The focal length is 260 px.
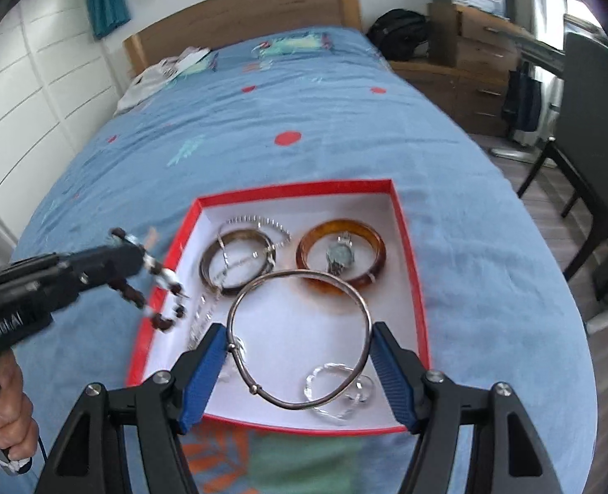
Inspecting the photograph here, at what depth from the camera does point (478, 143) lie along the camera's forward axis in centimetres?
117.6

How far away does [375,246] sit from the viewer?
0.215m

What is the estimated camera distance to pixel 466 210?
0.765ft

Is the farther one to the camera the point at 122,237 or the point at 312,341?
the point at 312,341

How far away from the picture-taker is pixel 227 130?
0.440 m

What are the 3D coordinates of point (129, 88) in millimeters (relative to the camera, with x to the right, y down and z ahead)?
(-1058, -995, 1054)

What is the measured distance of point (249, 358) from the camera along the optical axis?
177 millimetres

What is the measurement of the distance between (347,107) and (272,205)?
0.313m

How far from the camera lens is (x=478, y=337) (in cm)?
15.2

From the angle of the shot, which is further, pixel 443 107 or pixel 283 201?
pixel 443 107

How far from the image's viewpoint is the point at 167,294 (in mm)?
200

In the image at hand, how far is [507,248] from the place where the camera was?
0.647ft

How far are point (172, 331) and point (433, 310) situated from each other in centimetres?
21.9

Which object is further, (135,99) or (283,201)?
(135,99)

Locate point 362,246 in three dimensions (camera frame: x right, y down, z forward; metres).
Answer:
(0.052, -0.001, 0.222)

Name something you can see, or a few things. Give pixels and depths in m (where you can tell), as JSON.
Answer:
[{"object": "blue bedspread", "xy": [302, 117], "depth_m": 0.423}, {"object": "thin metal bangle", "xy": [297, 338]}, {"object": "amber bangle", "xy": [341, 255]}]

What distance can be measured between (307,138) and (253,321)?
0.933 ft

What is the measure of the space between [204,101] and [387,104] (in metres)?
0.509
